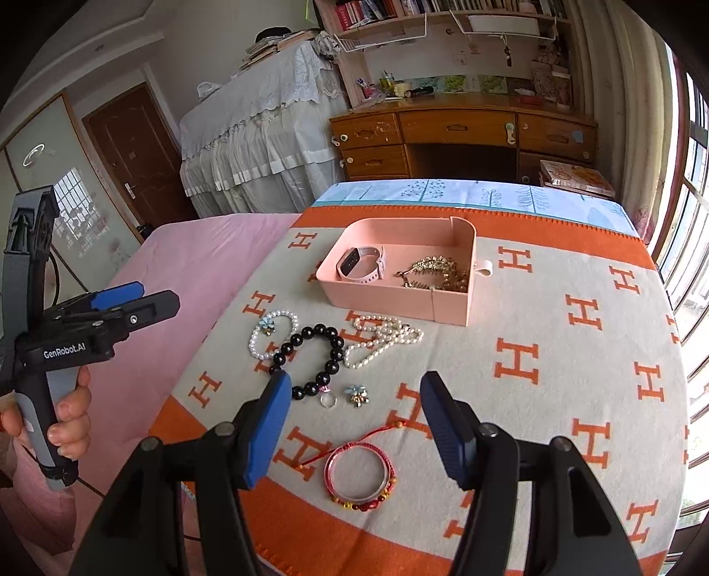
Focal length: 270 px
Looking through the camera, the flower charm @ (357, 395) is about 9.6 in away.
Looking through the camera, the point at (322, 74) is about 40.0 in away.
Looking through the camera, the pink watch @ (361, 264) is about 14.8 in away.
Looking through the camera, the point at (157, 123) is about 77.7 in away.
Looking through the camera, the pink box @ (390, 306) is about 11.6 in away.
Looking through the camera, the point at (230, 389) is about 11.8 in away.
